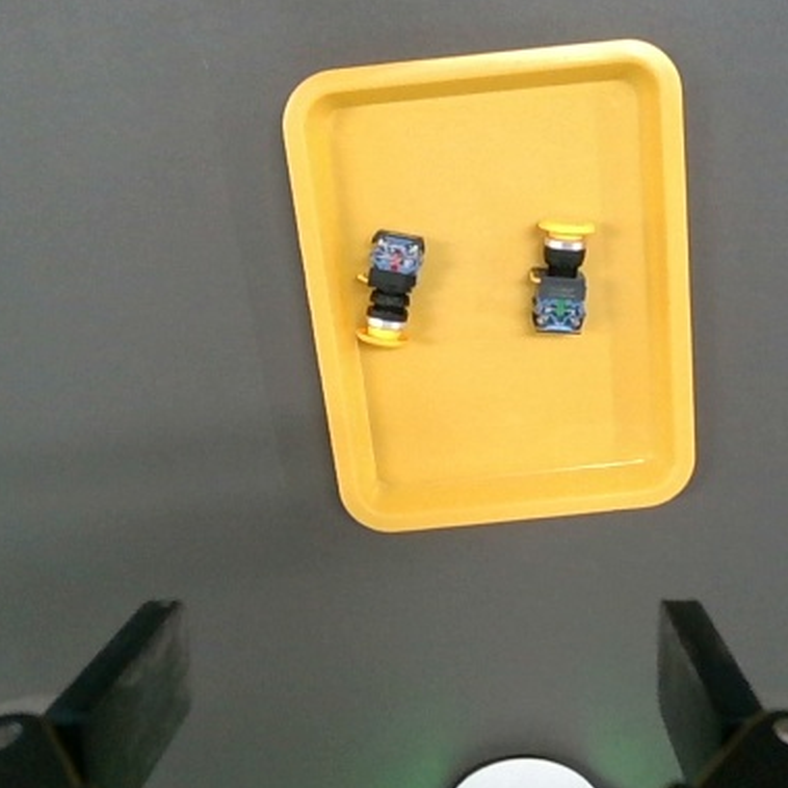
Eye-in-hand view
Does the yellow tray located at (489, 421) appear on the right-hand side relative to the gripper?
Yes.
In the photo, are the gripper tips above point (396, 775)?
Yes.
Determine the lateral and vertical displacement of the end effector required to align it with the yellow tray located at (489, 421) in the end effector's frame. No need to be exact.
Right by 1 inch / down by 2 inches.
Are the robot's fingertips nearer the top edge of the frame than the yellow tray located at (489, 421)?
No.
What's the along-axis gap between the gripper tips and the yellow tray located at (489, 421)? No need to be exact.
17 inches.
